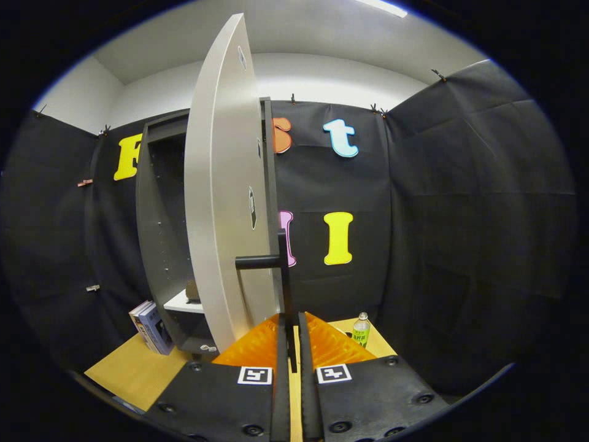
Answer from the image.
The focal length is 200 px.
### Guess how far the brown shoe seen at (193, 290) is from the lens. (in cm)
46.5 cm

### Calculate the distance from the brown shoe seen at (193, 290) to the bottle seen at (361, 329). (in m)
0.580 m

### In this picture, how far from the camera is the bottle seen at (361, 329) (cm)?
59.4 cm

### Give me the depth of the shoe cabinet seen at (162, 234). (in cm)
50.9 cm

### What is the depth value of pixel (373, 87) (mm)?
1085 mm

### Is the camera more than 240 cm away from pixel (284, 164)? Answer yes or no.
No

